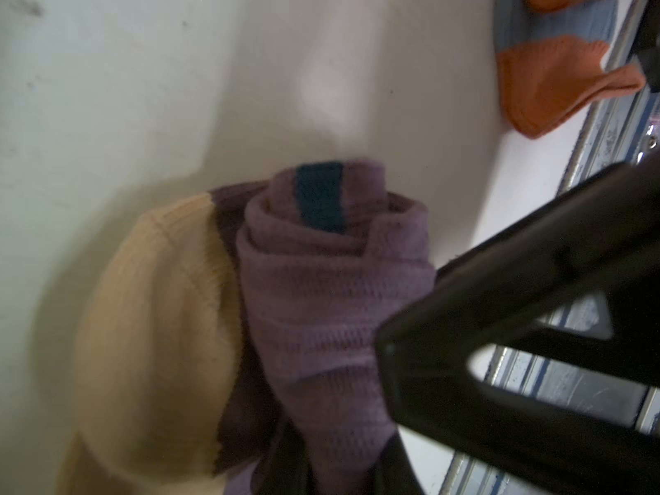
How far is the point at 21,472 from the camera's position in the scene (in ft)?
0.25

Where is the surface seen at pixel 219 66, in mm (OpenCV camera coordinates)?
(-28, -43, 72)

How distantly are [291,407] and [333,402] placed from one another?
1.1 centimetres

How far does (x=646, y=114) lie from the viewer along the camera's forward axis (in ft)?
0.61

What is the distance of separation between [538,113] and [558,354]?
0.310ft

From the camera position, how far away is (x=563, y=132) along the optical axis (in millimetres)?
151

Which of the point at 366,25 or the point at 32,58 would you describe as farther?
the point at 366,25

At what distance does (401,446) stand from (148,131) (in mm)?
91

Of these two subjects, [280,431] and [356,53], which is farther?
[356,53]

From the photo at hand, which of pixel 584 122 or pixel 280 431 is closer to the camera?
pixel 280 431

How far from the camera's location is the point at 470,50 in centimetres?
10.8

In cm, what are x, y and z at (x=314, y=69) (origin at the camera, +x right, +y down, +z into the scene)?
(-0.4, -4.9, 8.2)

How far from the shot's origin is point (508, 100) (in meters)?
0.12

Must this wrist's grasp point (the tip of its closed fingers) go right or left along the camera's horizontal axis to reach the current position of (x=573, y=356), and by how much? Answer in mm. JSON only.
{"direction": "right", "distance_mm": 79}

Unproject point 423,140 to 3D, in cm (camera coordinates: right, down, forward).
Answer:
(3.7, -3.9, 10.7)

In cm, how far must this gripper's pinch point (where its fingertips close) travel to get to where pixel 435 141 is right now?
10.1

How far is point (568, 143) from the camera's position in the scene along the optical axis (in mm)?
155

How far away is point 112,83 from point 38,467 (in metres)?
0.09

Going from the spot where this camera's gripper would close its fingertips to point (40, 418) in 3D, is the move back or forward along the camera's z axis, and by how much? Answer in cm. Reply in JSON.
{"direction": "back", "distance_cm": 2.0}

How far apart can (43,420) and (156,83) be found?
0.278ft

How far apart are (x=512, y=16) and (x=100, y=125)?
148mm

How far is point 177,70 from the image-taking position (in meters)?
0.07

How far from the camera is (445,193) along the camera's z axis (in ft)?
0.39

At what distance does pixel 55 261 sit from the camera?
6.7cm

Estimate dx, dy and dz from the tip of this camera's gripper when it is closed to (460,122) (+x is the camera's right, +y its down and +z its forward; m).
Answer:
(0.052, -0.100, 0.020)

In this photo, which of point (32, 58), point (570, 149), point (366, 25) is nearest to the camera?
point (32, 58)

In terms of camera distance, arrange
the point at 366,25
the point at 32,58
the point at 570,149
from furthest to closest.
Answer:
the point at 570,149, the point at 366,25, the point at 32,58
